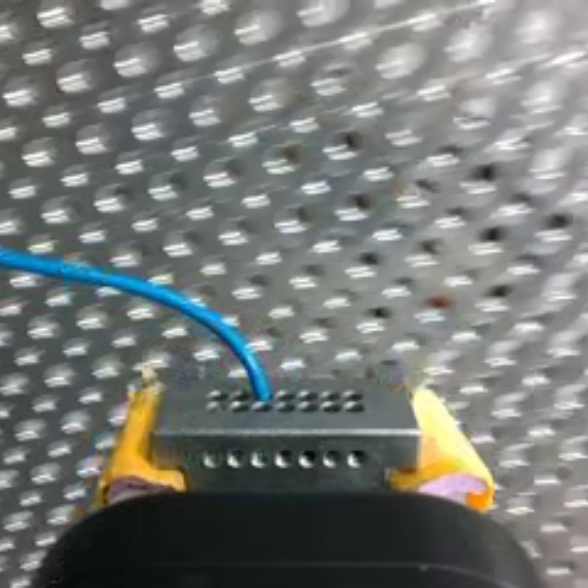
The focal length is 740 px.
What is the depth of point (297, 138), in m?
0.235
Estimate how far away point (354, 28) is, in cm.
22.1
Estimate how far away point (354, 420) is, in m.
0.112
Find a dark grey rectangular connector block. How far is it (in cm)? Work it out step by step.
Position in the image: (322, 439)
Edges: (155, 434), (417, 434)
Apparent size = 417 - 155 = 262 px
Actual size ≈ 3.9 cm
Distance = focal length · actual size / apparent size = 740 · 3.9 / 262 = 11.0 cm
